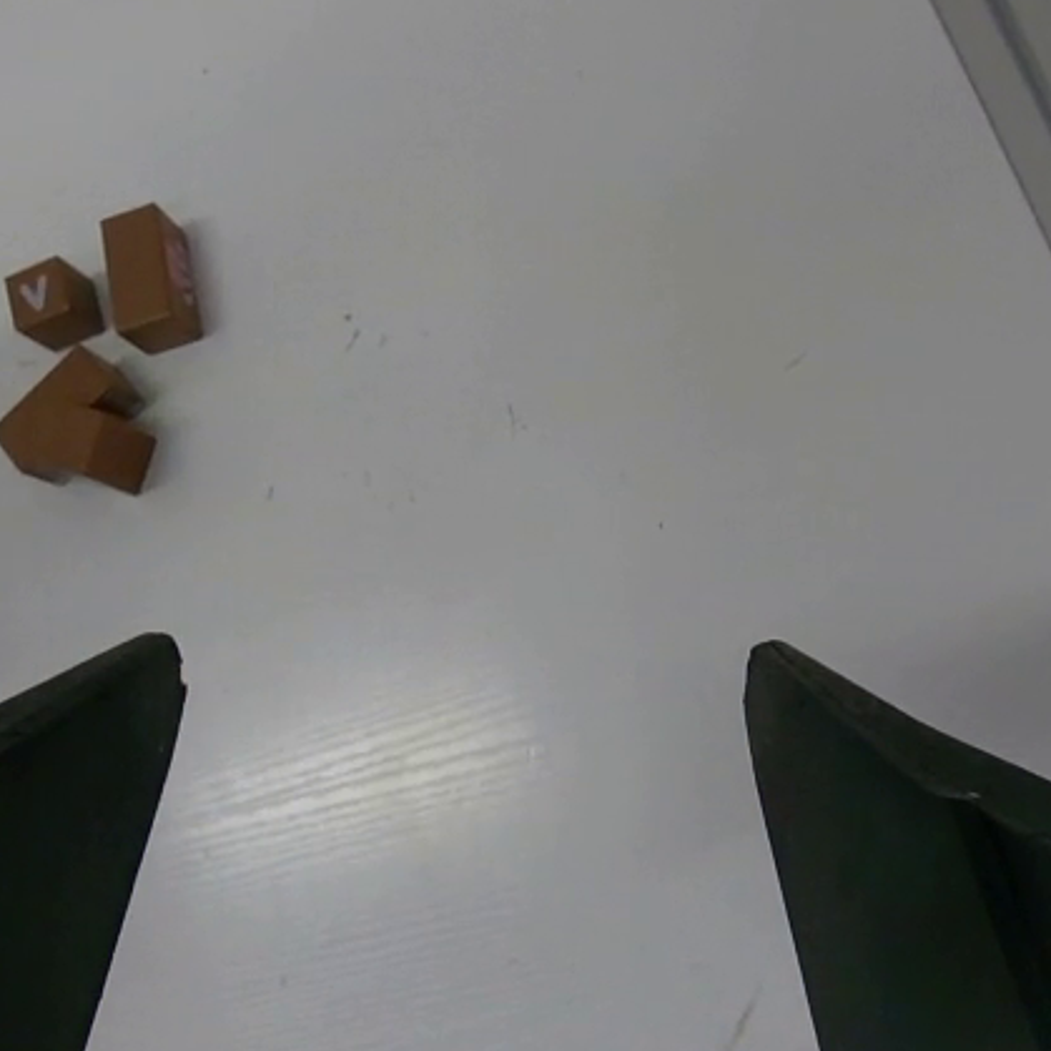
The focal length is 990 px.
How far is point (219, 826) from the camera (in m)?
0.427
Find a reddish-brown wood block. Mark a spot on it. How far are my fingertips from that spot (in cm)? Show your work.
Where the fingertips would meet: pixel (457, 661), depth: about 14.9 cm
Reddish-brown wood block: pixel (53, 297), depth: about 45.7 cm
Ahead = object depth - fingertip depth = 45.7 - 14.9 = 30.8 cm
Right of the fingertips: about -20.1 cm
Down from the fingertips: about -13.0 cm
Total distance = sqrt(ahead^2 + right^2 + down^2) = sqrt(30.8^2 + (-20.1)^2 + (-13.0)^2) = 39.0 cm
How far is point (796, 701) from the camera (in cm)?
12.4
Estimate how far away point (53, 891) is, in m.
0.109
